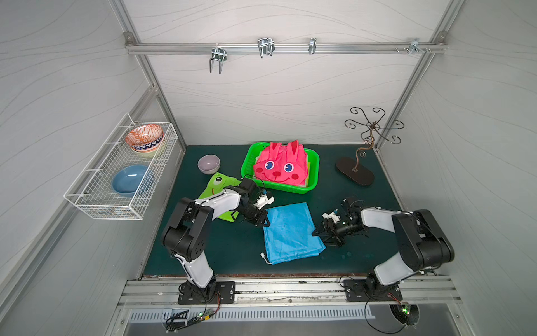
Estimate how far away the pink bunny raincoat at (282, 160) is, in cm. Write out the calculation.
Physical size: about 25.9 cm
Edges: (258, 156), (307, 165)
Apparent size = sqrt((307 - 258)^2 + (165 - 156)^2) = 50 px
Focal length: about 200 px
Distance from the camera = focal length * physical size / apparent size = 200 * 25.9 / 50 = 103.6 cm
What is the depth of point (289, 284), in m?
0.777
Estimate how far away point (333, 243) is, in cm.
83.0
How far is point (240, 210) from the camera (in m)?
0.798
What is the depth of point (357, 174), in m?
1.085
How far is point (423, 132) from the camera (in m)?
0.908
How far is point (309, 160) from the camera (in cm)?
110.3
